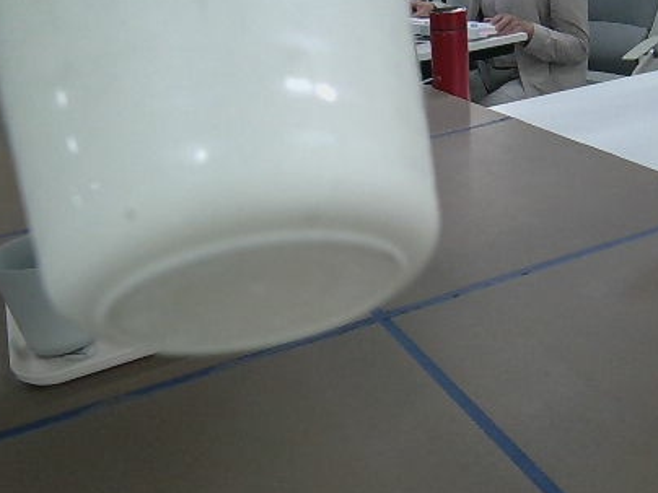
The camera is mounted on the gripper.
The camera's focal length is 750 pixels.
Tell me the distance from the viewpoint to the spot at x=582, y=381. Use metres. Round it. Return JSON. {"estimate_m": 0.51}
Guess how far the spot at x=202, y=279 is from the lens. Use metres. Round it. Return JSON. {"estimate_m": 0.15}
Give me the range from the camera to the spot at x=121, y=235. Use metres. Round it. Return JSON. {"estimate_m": 0.14}
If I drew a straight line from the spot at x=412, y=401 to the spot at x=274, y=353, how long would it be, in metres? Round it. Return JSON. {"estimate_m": 0.13}
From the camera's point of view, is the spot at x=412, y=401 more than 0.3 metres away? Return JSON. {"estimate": true}
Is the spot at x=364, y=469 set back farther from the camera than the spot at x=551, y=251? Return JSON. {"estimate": false}
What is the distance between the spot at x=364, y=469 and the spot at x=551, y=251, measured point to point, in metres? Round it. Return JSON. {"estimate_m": 0.32}
